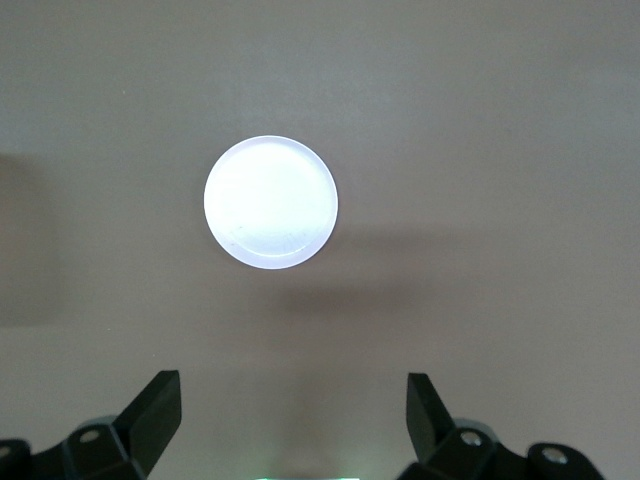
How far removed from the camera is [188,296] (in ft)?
1.907

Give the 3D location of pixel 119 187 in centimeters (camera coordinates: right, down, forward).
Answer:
(-29.0, -7.7, 54.9)

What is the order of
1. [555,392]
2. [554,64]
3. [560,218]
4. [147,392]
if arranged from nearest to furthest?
1. [147,392]
2. [554,64]
3. [560,218]
4. [555,392]

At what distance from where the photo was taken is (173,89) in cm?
52.3

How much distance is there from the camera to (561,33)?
1.665 feet

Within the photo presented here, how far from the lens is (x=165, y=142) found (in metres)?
0.537

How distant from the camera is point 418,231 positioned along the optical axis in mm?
561

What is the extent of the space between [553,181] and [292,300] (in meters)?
0.413

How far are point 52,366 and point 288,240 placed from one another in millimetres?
428

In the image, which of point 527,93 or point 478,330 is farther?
point 478,330

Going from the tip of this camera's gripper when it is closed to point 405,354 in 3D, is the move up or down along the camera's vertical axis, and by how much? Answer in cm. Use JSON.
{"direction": "down", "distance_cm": 11.5}

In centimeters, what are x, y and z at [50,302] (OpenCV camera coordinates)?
(-41.4, 9.3, 58.3)

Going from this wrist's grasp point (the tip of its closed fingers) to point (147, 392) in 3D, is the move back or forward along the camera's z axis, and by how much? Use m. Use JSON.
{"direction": "back", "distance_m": 0.033}

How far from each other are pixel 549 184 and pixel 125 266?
62.8 cm

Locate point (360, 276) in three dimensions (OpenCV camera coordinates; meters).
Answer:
(0.056, 0.052, 0.574)

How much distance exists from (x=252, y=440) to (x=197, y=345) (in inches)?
7.31

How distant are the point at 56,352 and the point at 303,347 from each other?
1.270ft

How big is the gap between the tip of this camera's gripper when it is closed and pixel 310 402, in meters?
0.492

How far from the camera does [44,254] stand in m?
0.569

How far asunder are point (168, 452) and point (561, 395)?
64.4 cm

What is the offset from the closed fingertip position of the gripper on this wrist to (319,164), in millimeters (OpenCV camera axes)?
(7, -165, 365)

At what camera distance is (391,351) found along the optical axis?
23.49 inches

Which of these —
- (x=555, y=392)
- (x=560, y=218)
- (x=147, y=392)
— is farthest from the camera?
(x=555, y=392)

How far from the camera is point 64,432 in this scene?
2.059 feet

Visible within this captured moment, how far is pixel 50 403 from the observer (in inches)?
24.29

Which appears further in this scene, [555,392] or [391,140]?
[555,392]

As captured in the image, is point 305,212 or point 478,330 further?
point 478,330
